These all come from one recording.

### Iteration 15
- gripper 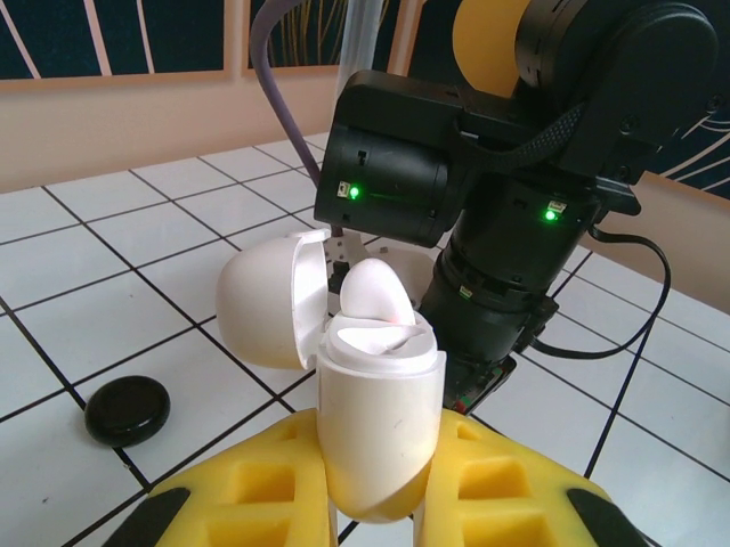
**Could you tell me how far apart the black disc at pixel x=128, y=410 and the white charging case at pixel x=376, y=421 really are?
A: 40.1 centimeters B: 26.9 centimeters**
B

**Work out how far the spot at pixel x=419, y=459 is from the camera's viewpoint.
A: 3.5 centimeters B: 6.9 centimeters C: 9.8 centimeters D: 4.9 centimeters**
B

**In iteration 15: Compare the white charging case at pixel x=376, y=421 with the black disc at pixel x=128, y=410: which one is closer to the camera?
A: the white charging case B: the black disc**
A


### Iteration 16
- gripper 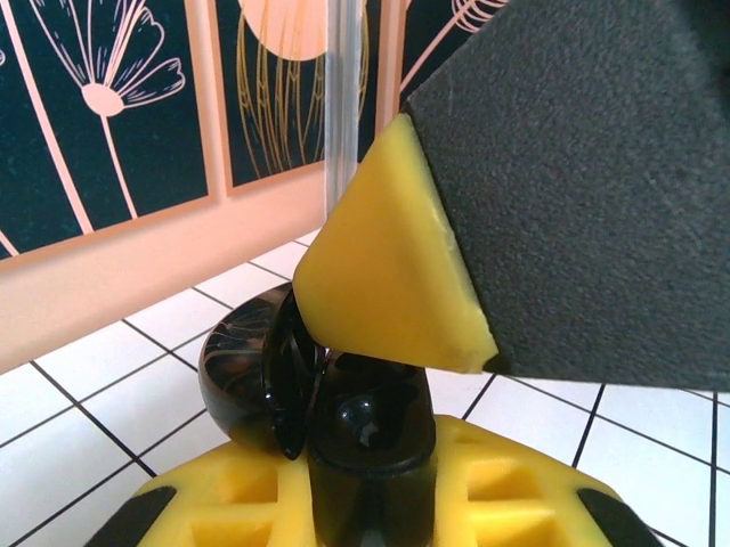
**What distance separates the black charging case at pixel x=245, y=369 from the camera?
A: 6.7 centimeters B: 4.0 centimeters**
A


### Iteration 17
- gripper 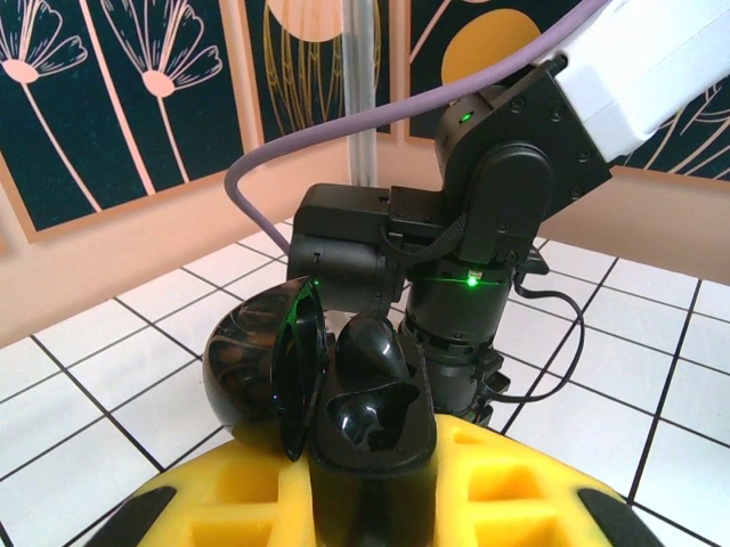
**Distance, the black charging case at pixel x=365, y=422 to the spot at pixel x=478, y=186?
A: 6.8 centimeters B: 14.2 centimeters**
B

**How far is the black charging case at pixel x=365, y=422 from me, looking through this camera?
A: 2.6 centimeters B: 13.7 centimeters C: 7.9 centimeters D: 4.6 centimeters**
C

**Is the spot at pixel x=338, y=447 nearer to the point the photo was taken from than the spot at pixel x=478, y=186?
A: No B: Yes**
B

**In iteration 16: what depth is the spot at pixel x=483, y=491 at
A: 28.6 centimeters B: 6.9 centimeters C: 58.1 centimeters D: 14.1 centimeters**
B


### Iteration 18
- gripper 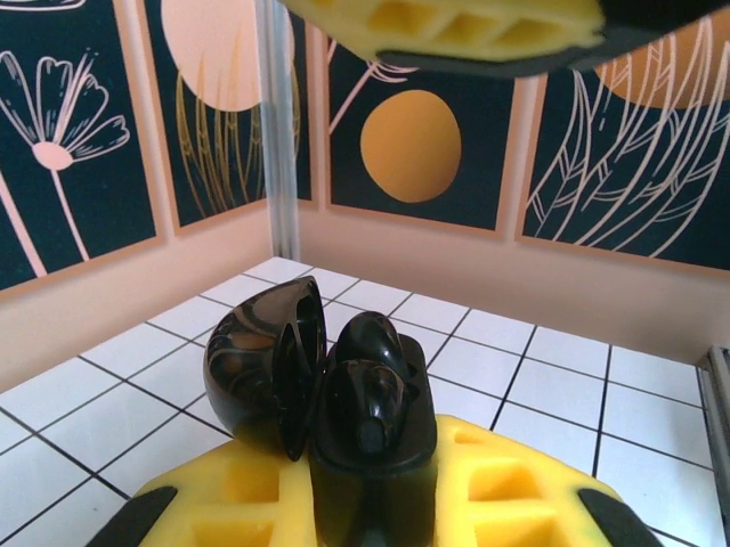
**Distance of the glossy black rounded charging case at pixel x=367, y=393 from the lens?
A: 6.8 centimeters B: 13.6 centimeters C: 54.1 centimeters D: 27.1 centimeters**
A

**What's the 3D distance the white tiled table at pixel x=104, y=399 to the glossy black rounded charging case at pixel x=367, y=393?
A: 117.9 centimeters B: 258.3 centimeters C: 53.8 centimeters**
C

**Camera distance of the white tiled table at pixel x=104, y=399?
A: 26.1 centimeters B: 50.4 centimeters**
B

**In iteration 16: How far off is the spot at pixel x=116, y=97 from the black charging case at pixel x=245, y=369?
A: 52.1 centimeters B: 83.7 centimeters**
A

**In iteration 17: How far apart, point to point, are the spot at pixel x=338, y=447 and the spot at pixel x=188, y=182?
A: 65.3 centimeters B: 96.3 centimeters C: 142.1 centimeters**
A

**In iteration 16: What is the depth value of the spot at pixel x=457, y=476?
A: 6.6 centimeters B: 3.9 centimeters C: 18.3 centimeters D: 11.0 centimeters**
A

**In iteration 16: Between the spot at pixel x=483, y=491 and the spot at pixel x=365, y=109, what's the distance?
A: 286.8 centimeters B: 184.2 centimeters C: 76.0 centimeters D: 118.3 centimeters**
C

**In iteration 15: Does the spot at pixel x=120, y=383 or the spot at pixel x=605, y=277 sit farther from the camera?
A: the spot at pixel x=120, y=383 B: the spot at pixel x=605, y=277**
B

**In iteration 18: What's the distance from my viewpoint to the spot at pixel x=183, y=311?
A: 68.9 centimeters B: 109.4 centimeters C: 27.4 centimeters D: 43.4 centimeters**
A

